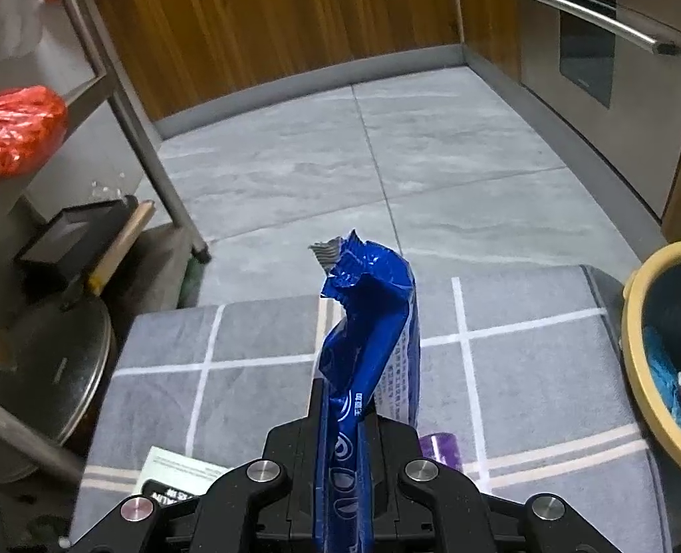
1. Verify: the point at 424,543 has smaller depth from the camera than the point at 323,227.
yes
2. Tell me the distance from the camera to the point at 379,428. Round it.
approx. 0.09 m
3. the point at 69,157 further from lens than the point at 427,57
no
